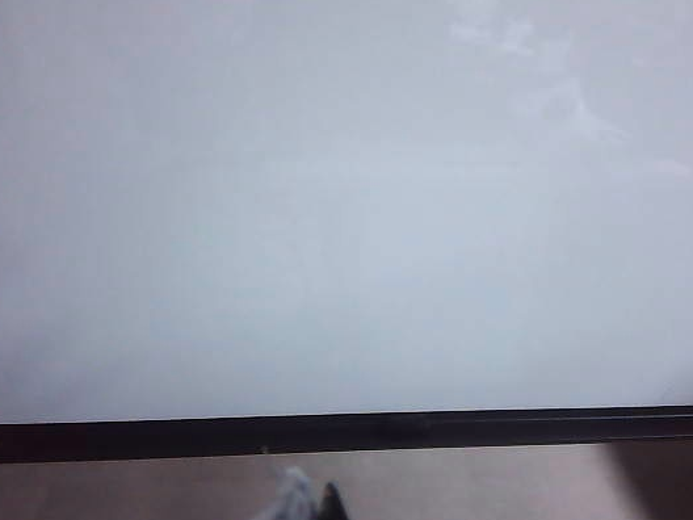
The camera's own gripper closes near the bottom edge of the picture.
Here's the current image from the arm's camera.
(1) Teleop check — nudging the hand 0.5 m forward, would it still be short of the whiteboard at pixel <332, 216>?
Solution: no
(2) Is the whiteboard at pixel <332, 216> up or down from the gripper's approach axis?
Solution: down
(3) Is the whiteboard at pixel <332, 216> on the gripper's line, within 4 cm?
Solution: no
